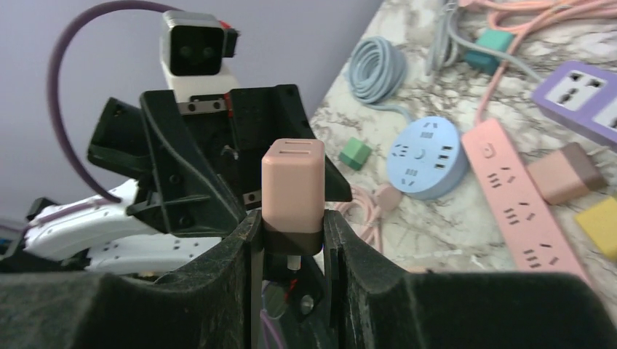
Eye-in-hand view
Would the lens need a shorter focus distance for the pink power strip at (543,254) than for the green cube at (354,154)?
yes
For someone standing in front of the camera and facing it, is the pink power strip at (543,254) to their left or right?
left
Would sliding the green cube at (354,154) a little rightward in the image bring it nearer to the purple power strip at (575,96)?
yes
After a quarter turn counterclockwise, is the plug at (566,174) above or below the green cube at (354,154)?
above
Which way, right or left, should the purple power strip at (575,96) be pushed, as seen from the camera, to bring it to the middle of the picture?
left
